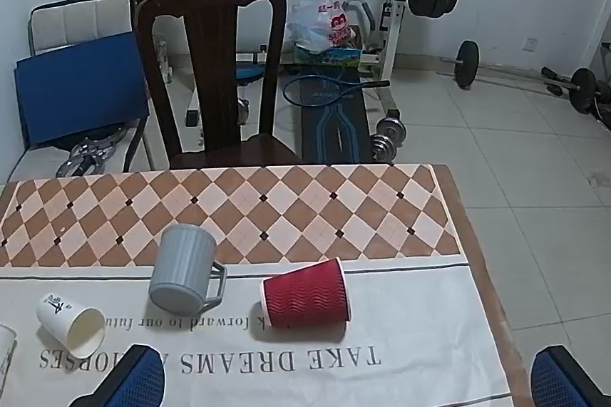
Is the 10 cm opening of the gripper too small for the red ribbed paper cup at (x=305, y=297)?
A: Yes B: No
B

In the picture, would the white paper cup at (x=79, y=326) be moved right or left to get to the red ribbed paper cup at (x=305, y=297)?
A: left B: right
B

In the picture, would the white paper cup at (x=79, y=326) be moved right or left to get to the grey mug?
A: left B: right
B

